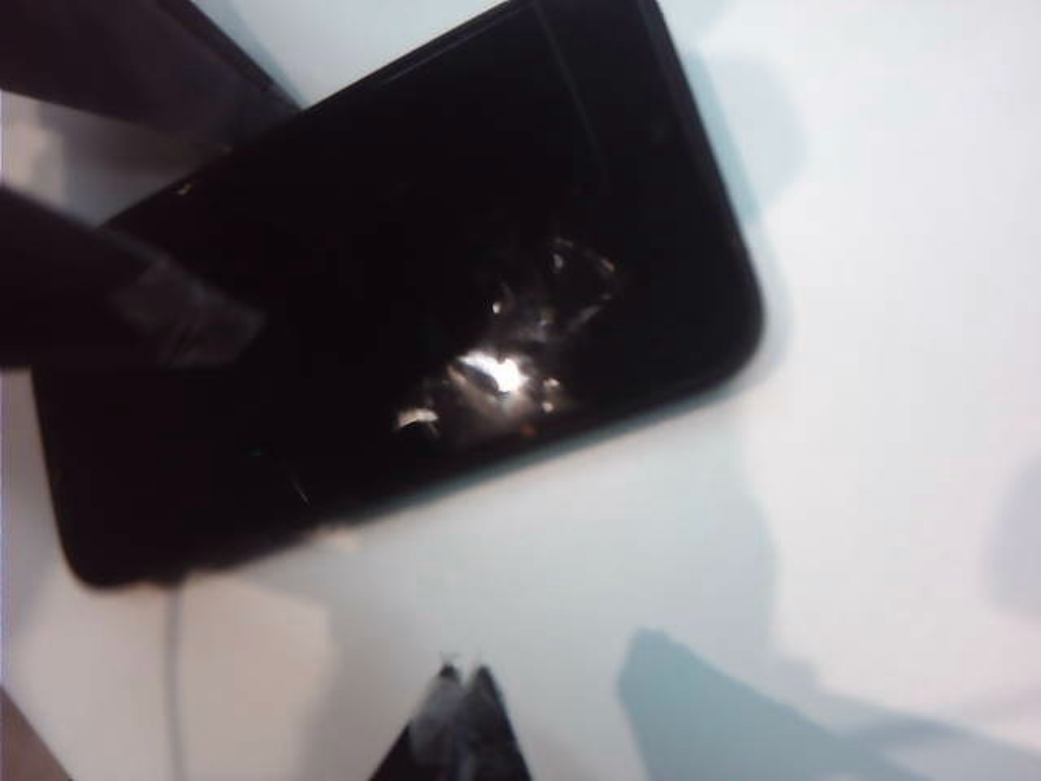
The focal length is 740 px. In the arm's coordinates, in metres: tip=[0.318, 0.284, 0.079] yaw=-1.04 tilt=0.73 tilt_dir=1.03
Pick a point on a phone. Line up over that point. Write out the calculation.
Phone: at (485, 248)
Where the gripper would land: (578, 609)
Offset right in the image ≈ -0.013 m
Offset up in the image ≈ 0.066 m
Image right, in the arm's axes = (cos(yaw), sin(yaw)) = (cos(-1.04), sin(-1.04)) = (0.506, -0.862)
Image up, in the arm's axes = (-sin(yaw), cos(yaw)) = (0.862, 0.506)
Move = offset right * image right + offset up * image up = -0.013 * (0.506, -0.862) + 0.066 * (0.862, 0.506) = (0.050, 0.045) m
New position = tip + move = (0.318, 0.284) + (0.050, 0.045) = (0.368, 0.329) m
Distance to move = sqrt(0.050^2 + 0.045^2) = 0.067 m
Lined up before moving (within 0.02 m)? 0.067 >= 0.02, so no
